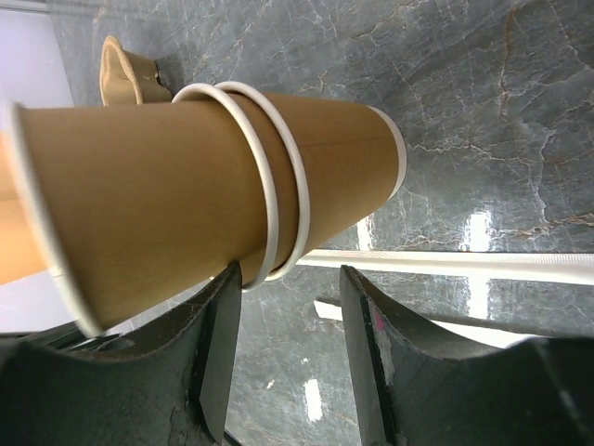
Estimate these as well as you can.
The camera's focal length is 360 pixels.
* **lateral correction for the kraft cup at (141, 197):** left
